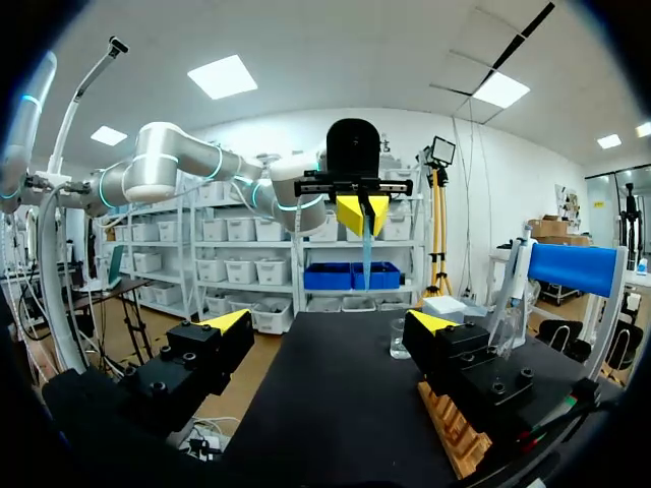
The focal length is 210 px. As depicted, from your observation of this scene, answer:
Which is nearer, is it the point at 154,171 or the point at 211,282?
the point at 154,171

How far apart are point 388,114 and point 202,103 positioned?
2.351m

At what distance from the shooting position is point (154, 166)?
326 mm

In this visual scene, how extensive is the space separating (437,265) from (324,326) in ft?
6.182

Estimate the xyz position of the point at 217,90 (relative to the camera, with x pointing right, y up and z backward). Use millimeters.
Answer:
(-1238, 1608, -1705)

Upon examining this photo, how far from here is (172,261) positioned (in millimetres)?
2494

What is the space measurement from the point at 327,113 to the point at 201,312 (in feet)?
9.285

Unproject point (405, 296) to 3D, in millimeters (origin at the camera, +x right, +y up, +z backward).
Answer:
(856, -669, -2271)

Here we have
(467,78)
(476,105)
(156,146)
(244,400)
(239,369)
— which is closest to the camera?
(156,146)

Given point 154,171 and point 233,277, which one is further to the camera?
point 233,277

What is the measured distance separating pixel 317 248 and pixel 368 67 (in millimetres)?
2048

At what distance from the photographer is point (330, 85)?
1937 millimetres

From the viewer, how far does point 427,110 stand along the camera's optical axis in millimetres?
2265

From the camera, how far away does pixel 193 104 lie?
6.165ft

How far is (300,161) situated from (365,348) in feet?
1.527

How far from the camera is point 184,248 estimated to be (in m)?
2.381

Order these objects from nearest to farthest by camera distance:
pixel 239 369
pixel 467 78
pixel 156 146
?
pixel 156 146 < pixel 239 369 < pixel 467 78

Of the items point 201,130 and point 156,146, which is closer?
point 156,146

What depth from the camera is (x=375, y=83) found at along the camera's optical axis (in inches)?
73.56

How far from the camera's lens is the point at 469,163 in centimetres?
229.9

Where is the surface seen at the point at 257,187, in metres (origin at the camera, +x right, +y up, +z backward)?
(-0.212, 0.146, -0.594)

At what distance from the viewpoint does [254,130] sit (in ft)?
8.056

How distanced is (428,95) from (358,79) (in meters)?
0.867
